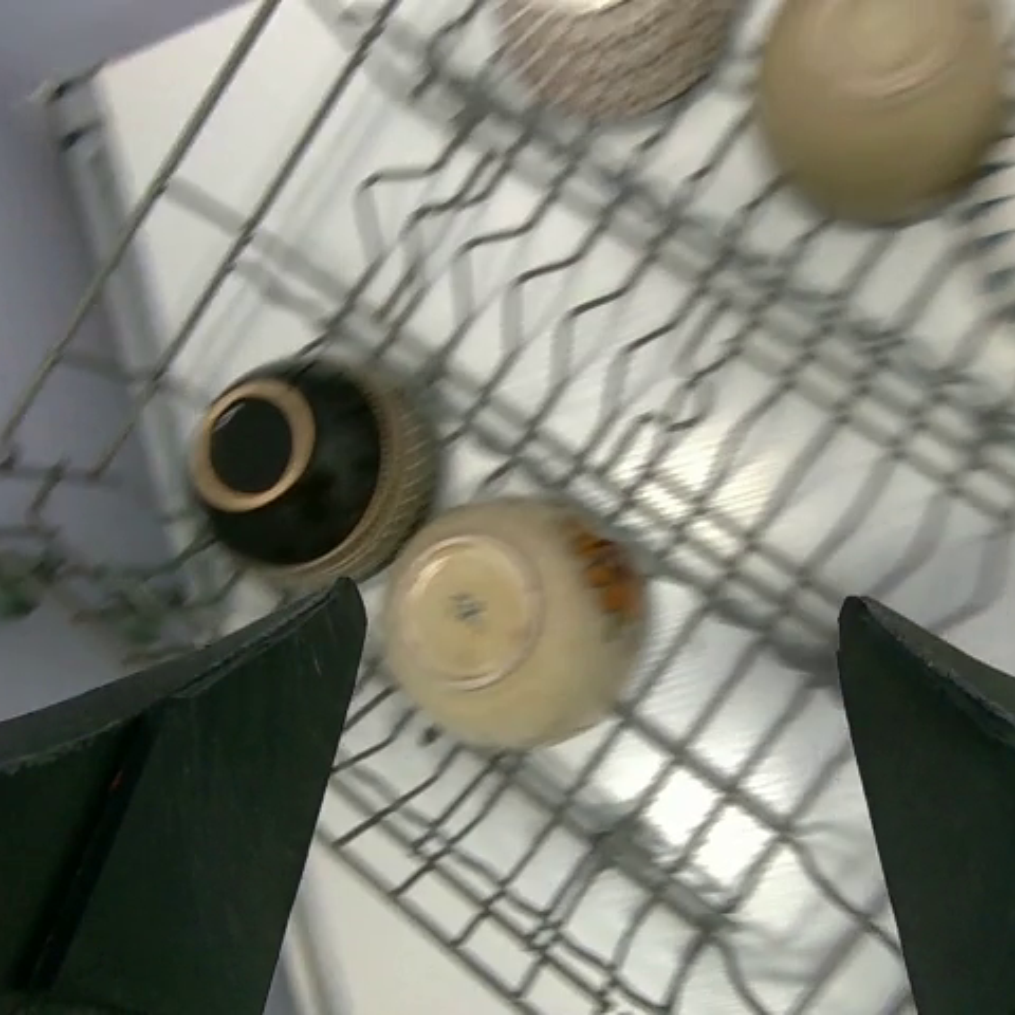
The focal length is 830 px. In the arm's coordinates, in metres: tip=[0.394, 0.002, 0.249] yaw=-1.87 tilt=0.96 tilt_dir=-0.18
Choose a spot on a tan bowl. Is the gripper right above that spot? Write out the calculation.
Tan bowl: at (880, 94)
Going straight down, the gripper lands at: (709, 585)
Error right in the picture: about 0.072 m
Error up in the picture: about 0.188 m
Picture right, in the arm's axes = (cos(yaw), sin(yaw)) = (cos(-1.87), sin(-1.87)) = (-0.295, -0.956)
Picture up, in the arm's axes = (-sin(yaw), cos(yaw)) = (0.956, -0.295)
Move = error right * picture right + error up * picture up = 0.072 * (-0.295, -0.956) + 0.188 * (0.956, -0.295) = (0.158, -0.124) m
Goal = tip + move = (0.394, 0.002) + (0.158, -0.124) = (0.552, -0.122) m
Length of the move = sqrt(0.158^2 + (-0.124)^2) = 0.201 m
Lined up (within 0.02 m)? 0.201 >= 0.02, so no
